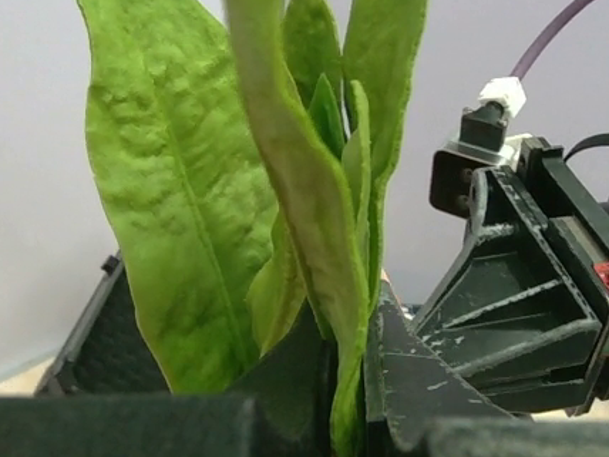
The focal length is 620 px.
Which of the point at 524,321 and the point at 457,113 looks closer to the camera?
the point at 524,321

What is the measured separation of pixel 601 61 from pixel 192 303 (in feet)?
2.186

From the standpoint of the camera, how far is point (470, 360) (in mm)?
214

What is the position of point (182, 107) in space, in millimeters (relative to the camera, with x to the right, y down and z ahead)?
(-28, -29, 148)

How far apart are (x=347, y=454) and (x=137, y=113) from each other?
90mm

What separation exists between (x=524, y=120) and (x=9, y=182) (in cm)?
59.8

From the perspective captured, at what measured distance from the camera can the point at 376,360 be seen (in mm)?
95

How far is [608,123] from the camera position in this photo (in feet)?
2.232

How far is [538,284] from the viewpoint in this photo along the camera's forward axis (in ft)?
0.780

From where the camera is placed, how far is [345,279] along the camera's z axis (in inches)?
3.59

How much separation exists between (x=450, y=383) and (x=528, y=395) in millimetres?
157

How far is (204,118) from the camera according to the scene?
0.149 meters

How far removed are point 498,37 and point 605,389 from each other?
1.931 feet

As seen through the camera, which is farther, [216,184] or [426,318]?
[426,318]

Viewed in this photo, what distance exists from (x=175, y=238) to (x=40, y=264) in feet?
2.164

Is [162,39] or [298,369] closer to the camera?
[298,369]

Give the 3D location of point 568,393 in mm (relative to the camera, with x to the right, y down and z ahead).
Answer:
(101, 63, 228)

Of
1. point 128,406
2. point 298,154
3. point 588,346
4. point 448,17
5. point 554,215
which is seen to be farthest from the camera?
point 448,17

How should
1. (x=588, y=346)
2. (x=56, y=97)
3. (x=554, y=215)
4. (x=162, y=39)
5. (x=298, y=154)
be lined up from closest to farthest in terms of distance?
(x=298, y=154), (x=162, y=39), (x=588, y=346), (x=554, y=215), (x=56, y=97)

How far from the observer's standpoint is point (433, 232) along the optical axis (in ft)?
2.900

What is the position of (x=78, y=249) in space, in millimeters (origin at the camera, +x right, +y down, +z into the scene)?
(-274, 26, 777)

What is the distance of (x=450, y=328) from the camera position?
228mm

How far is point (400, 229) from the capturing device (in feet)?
3.017
